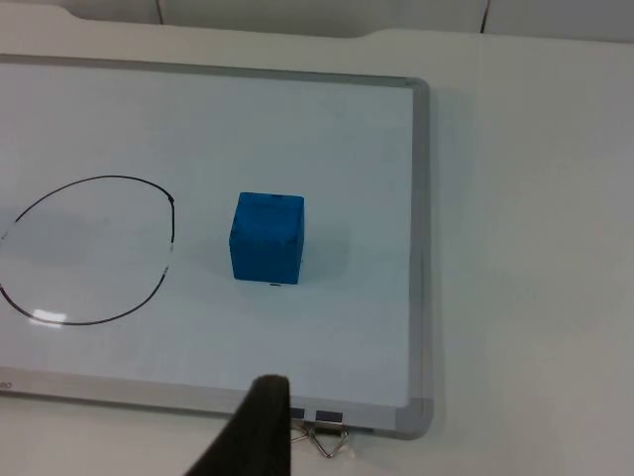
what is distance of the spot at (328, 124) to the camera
58.9cm

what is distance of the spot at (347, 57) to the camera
67.8cm

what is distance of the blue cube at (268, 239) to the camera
42.7cm

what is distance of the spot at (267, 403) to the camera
10.3cm

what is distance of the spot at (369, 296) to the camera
45.8cm

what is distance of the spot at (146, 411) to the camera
40.7cm

